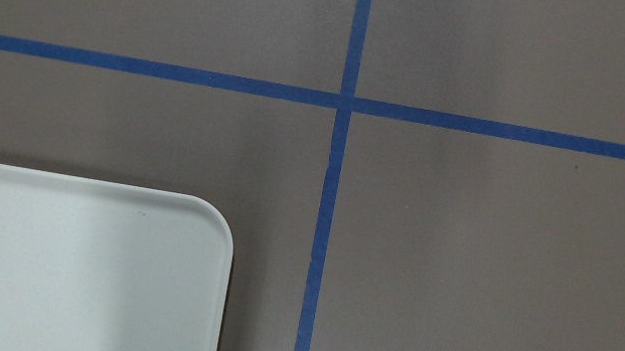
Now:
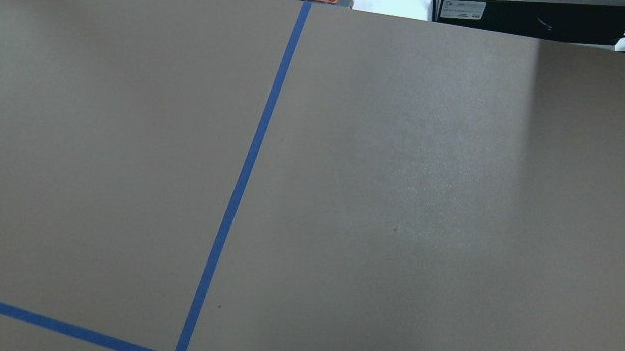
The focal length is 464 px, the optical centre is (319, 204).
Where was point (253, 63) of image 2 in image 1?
out of view
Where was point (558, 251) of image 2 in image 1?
out of view
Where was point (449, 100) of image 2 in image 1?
out of view
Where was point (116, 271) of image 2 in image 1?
out of view
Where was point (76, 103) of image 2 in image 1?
out of view
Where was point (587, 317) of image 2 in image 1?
out of view
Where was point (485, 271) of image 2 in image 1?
out of view
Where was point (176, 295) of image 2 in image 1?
out of view
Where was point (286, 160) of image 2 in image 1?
out of view
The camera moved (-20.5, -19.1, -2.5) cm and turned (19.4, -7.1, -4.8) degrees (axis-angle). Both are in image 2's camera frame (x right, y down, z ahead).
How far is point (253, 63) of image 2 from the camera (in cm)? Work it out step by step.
Same point in image 1: out of view, so can't triangulate
Depth by eye ≈ 49.8 cm
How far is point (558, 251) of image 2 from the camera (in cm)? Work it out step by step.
Same point in image 1: out of view, so can't triangulate
Depth by eye ≈ 40.6 cm
